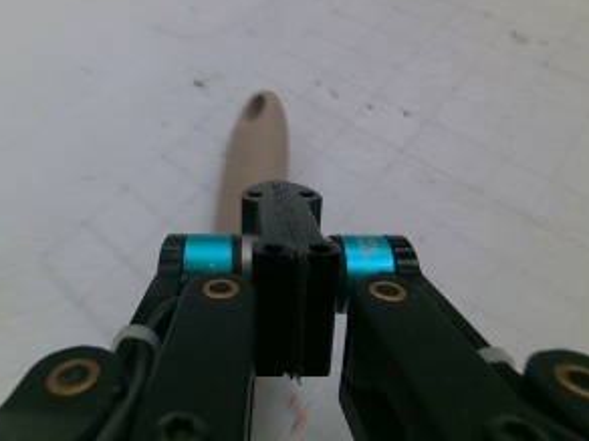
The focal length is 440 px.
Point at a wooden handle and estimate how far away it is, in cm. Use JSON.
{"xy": [257, 164], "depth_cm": 16.0}
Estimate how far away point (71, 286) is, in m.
0.15
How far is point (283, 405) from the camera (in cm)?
12.0
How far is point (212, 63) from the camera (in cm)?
20.4
